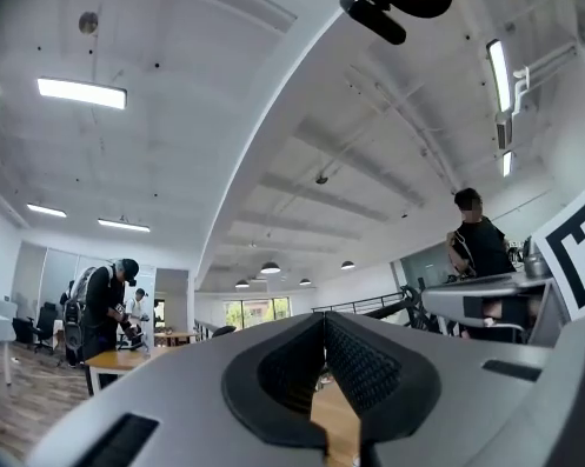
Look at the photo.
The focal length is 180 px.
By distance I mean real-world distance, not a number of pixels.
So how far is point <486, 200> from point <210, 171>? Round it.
287 in.
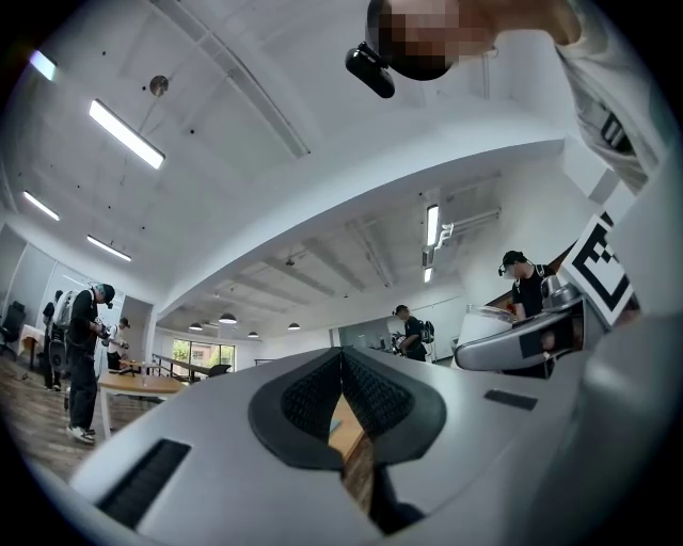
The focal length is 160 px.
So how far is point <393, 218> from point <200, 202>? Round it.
159 in.
